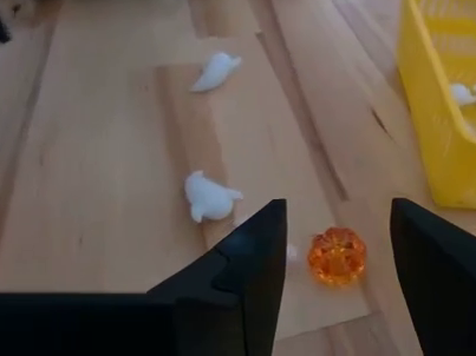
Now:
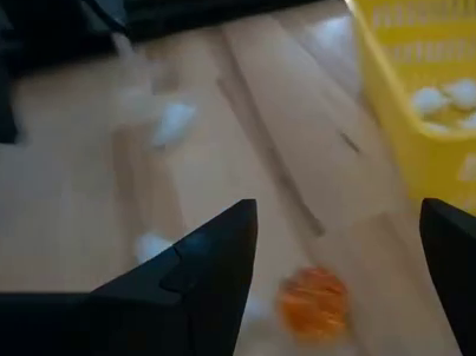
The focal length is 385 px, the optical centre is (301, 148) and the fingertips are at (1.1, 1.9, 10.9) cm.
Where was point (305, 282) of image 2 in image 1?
[331, 239]
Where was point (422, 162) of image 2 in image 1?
[454, 158]
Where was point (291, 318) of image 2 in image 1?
[317, 269]
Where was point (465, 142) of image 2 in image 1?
out of view
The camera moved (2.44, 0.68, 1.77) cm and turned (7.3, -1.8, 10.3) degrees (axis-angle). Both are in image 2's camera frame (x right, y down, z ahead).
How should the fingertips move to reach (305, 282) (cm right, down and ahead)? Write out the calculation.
In image 1: (331, 239)
Lens distortion: small
With the camera's turn undone = (331, 239) rotated by (-7.3, 1.8, -10.3) degrees = (366, 285)
Disparity in x = 366 - 305 = 61 px
Pixels from centre = 366 - 301 = 65 px
Depth = (focal length * move right - pixels from centre * move ahead) / disparity = (385 * 2.44 - 65 * 1.77) / 61 = (939.4 - 115.05) / 61 = 824.35 / 61 = 13.5 cm
Right of the camera = (x - centre x) * depth / focal length = (305 - 301) * 13.5 / 385 = 0.1 cm
Down from the camera = (y - centre y) * depth / focal length = (282 - 148) * 13.5 / 385 = 4.7 cm
Offset = (right, down, depth) - fingertips = (0.1, 4.7, 13.5) - (1.1, 1.9, 10.9) = (-1.0, 2.8, 2.6) cm
Is that point where the fingertips would close? no
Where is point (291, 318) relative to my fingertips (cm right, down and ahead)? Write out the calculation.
In image 1: (317, 269)
Lens distortion: small
With the camera's turn undone = (317, 269) rotated by (-7.3, 1.8, -10.3) degrees = (357, 319)
Disparity in x = 357 - 291 = 66 px
Pixels from centre = 357 - 301 = 56 px
Depth = (focal length * move right - pixels from centre * move ahead) / disparity = (385 * 2.44 - 56 * 1.77) / 66 = (939.4 - 99.12) / 66 = 840.28 / 66 = 12.7 cm
Right of the camera = (x - centre x) * depth / focal length = (291 - 301) * 12.7 / 385 = -0.3 cm
Down from the camera = (y - centre y) * depth / focal length = (318 - 148) * 12.7 / 385 = 5.6 cm
Offset = (right, down, depth) - fingertips = (-0.3, 5.6, 12.7) - (1.1, 1.9, 10.9) = (-1.4, 3.7, 1.8) cm
Is that point where the fingertips would close? no
